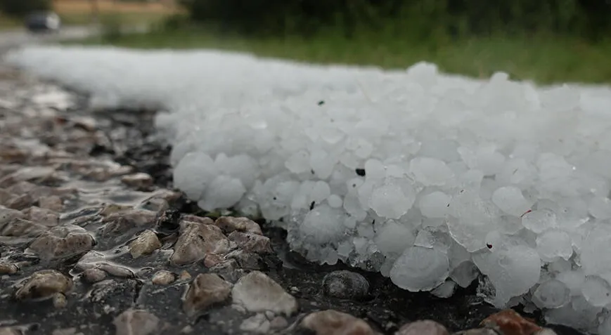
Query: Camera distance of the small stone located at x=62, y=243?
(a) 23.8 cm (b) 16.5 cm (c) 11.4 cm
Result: b
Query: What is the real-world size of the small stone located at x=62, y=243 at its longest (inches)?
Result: 0.6 in
